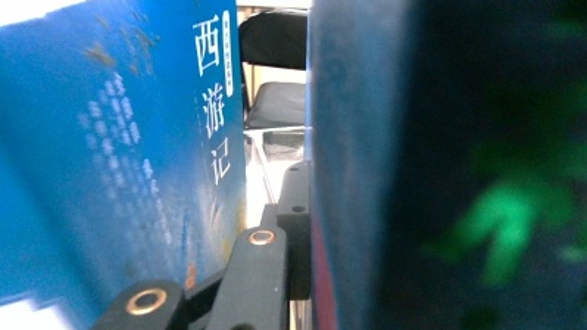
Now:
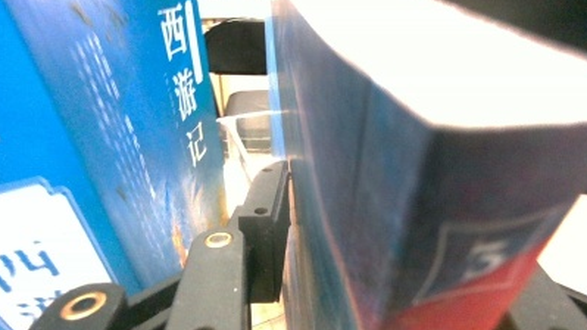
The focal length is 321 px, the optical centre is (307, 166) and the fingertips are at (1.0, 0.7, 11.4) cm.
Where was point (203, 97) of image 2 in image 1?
[232, 110]
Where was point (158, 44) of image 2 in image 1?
[189, 61]
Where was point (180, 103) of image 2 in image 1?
[207, 120]
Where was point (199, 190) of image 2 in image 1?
[219, 209]
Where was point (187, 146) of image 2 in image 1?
[211, 164]
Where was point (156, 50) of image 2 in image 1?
[187, 67]
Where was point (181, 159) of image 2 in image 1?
[203, 181]
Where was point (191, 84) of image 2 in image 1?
[221, 99]
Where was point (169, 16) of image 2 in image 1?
[204, 29]
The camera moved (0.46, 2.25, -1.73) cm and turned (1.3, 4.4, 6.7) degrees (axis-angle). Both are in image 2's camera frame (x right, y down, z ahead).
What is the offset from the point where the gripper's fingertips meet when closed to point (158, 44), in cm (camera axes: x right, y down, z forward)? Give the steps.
In image 1: (189, 61)
Lens distortion: small
Corrected for the turn = (189, 61) rotated by (-1.3, -4.4, -6.7) degrees = (150, 82)
Disparity in y = 82 - 44 = 38 px
Pixels from centre = 82 - 166 = -84 px
Depth = (focal length · move down - pixels from centre · move ahead) / disparity = (321 · 2.25 - (-84) · (-1.73)) / 38 = (722.25 - 145.32) / 38 = 576.93 / 38 = 15.2 cm
Right of the camera = (x - centre x) · depth / focal length = (158 - 307) · 15.2 / 321 = -7.1 cm
Down from the camera = (y - centre y) · depth / focal length = (44 - 166) · 15.2 / 321 = -5.8 cm
From the fingertips = (right, down, depth) - fingertips = (-7.1, -5.8, 15.2) - (1.0, 0.7, 11.4) = (-8.1, -6.5, 3.8) cm
Between the fingers? no
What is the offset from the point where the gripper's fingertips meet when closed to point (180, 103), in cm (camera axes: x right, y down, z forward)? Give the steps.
In image 1: (207, 120)
Lens distortion: small
Corrected for the turn = (207, 120) rotated by (-1.3, -4.4, -6.7) degrees = (175, 140)
Disparity in y = 140 - 103 = 37 px
Pixels from centre = 140 - 166 = -26 px
Depth = (focal length · move down - pixels from centre · move ahead) / disparity = (321 · 2.25 - (-26) · (-1.73)) / 37 = (722.25 - 44.98) / 37 = 677.27 / 37 = 18.3 cm
Right of the camera = (x - centre x) · depth / focal length = (180 - 307) · 18.3 / 321 = -7.2 cm
Down from the camera = (y - centre y) · depth / focal length = (103 - 166) · 18.3 / 321 = -3.6 cm
From the fingertips = (right, down, depth) - fingertips = (-7.2, -3.6, 18.3) - (1.0, 0.7, 11.4) = (-8.2, -4.3, 6.9) cm
Between the fingers? no
